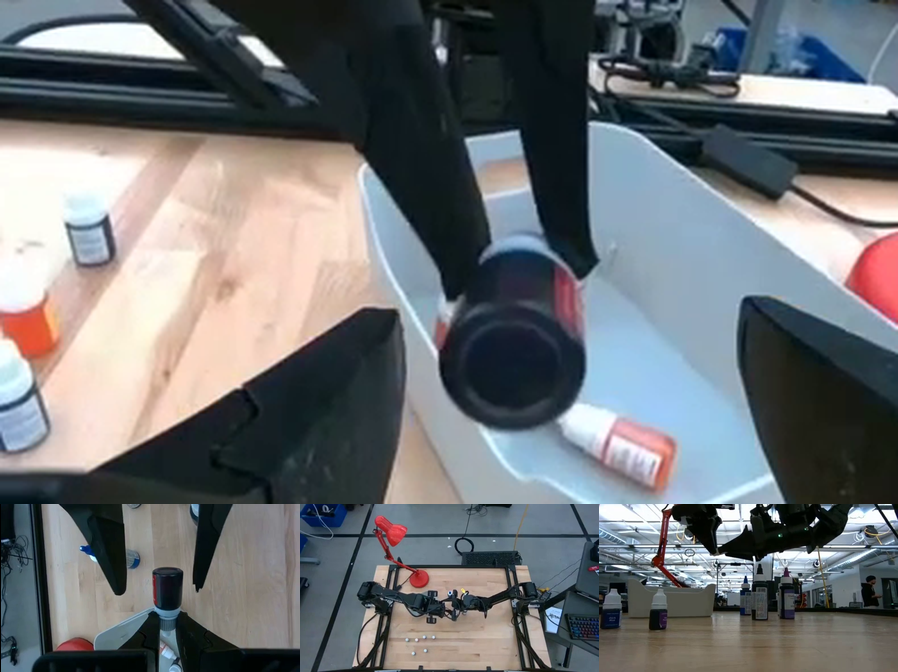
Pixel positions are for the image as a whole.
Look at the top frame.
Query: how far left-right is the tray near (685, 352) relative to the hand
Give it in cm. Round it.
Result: My estimate is 7 centimetres right.
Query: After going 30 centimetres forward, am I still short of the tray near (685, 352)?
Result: no
